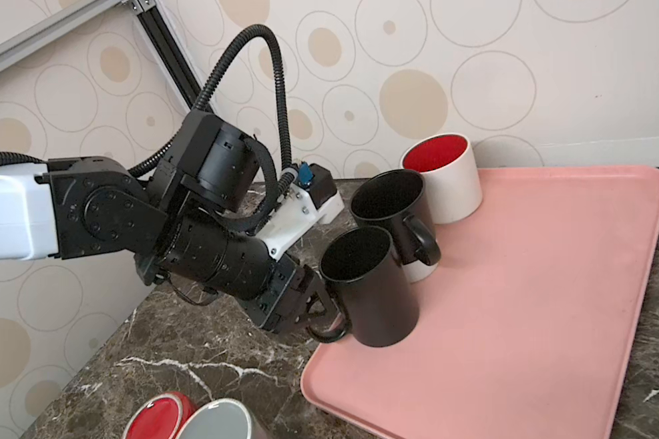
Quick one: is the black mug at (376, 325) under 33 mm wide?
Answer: no
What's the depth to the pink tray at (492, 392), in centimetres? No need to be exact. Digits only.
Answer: 39
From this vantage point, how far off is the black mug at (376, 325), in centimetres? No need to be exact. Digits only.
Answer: 46
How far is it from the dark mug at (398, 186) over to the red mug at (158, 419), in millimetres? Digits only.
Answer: 352
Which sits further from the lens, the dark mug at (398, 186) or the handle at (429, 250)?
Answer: dark mug
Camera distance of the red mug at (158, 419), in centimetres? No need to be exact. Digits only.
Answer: 43
